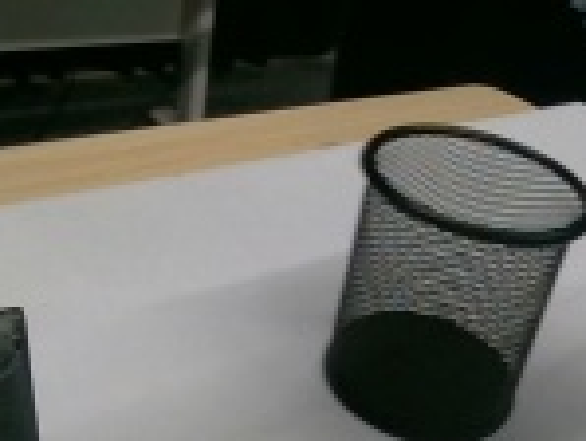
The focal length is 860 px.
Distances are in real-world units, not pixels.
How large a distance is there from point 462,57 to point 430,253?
4.755 feet

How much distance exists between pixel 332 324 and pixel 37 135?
5.574 ft

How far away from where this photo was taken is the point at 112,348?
35.4cm

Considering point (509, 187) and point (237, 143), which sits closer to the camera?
point (509, 187)

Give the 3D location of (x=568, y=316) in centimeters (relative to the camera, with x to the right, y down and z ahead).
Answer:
(14.2, 4.9, 42.5)

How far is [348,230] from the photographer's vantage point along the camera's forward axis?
0.467m

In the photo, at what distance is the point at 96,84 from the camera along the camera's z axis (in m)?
2.252

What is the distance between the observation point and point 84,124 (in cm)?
205.7

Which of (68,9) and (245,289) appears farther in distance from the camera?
(68,9)

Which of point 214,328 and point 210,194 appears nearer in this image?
point 214,328

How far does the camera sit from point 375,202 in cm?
30.9

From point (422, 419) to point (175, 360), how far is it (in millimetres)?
104

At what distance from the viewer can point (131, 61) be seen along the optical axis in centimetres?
232.8

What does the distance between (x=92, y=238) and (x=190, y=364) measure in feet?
0.334

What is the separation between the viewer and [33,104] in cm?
210.6

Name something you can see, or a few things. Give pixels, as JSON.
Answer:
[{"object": "black mesh cup", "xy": [450, 285]}]

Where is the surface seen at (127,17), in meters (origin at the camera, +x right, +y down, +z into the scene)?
(-0.343, -0.427, 1.891)

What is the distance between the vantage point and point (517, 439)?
34.1 cm
